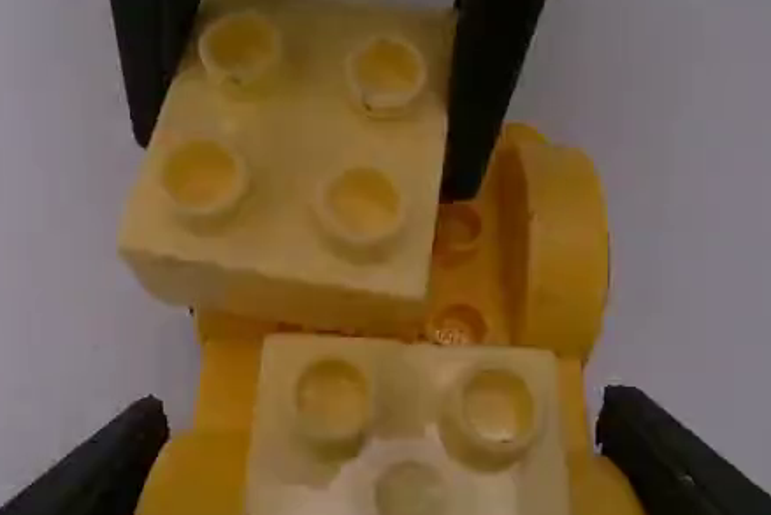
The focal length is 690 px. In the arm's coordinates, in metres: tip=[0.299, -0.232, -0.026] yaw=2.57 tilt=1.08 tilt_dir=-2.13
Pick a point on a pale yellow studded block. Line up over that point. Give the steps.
Pale yellow studded block: at (408, 498)
Where the gripper would land: (387, 431)
Gap right in the image ≈ 0.003 m
Gap up in the image ≈ -0.014 m
Image right, in the arm's axes = (cos(yaw), sin(yaw)) = (cos(2.57), sin(2.57)) = (-0.841, 0.541)
Image up, in the arm's axes = (-sin(yaw), cos(yaw)) = (-0.541, -0.841)
Move = gap right · image right + gap up · image up = 0.003 · (-0.841, 0.541) + (-0.014) · (-0.541, -0.841) = (0.005, 0.013) m
New position = tip + move = (0.299, -0.232) + (0.005, 0.013) = (0.304, -0.219) m
Length of the move = √(0.005² + 0.013²) = 0.014 m
Lined up before the move (within 0.02 m)? 0.014 < 0.02, so yes
